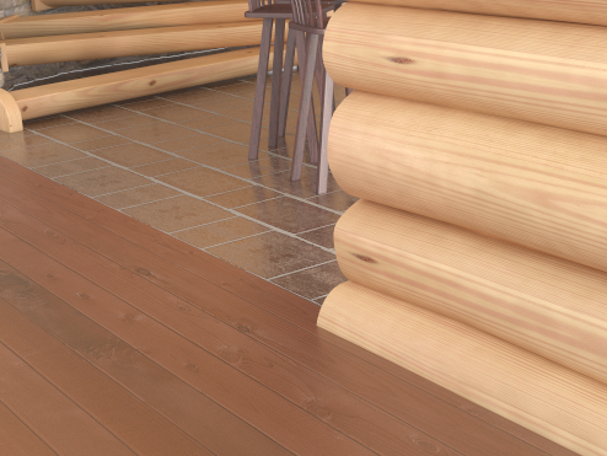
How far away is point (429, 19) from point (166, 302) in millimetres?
1594

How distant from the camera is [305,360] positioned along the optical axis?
3.84 meters

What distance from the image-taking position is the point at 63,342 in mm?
4038

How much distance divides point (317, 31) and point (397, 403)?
99.4 inches

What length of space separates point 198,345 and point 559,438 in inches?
53.7

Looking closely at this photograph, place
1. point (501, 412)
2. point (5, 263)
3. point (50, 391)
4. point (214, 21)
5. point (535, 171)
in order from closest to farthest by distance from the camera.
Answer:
point (535, 171), point (501, 412), point (50, 391), point (5, 263), point (214, 21)

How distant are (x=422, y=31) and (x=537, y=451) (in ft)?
4.44

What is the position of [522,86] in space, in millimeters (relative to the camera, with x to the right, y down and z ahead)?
(625, -403, 3204)

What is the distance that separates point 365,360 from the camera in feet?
12.6

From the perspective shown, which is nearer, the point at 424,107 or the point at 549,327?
the point at 549,327

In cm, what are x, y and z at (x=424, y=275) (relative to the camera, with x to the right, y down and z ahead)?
(41, 16, 371)

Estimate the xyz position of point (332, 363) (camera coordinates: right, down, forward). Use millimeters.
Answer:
(100, 474, 3815)

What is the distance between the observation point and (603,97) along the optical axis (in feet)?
9.80

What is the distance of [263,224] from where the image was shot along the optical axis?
5.32m

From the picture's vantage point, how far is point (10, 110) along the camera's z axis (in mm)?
7362

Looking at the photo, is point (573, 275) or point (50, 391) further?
point (50, 391)

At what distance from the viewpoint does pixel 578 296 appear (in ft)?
10.7

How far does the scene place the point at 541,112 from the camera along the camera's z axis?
321 centimetres

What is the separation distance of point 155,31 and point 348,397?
567 cm

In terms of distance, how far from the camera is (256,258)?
15.9 feet

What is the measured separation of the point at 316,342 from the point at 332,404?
494 millimetres

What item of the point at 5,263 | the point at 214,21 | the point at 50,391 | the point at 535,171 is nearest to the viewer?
the point at 535,171

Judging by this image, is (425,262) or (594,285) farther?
(425,262)
